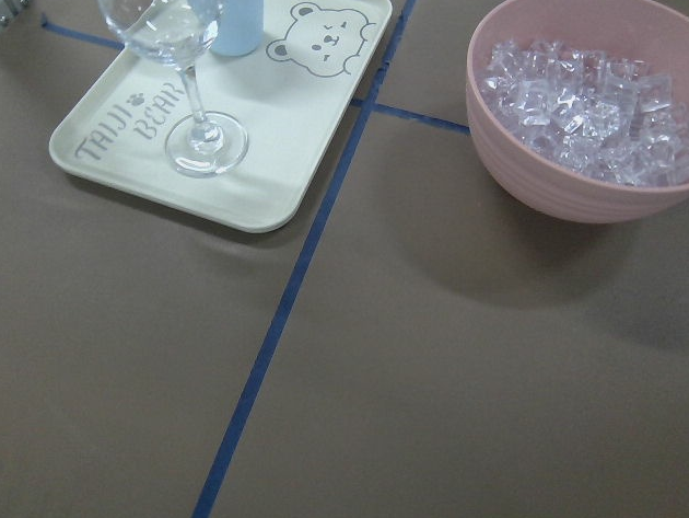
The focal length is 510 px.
Compare point column 236, row 39 with point column 270, row 202: which one is closer to the camera? Point column 270, row 202.
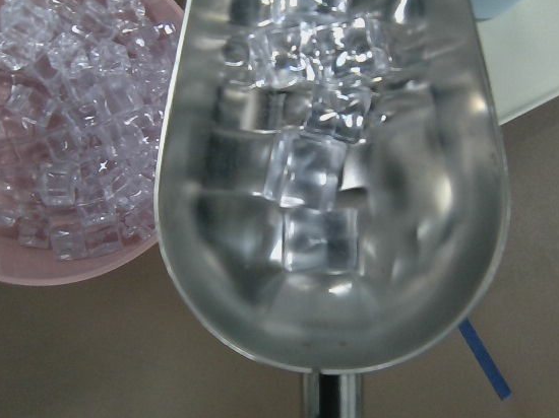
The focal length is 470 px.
Compare point column 204, row 291 with point column 38, row 314: which one is closer to the camera? Point column 204, row 291.
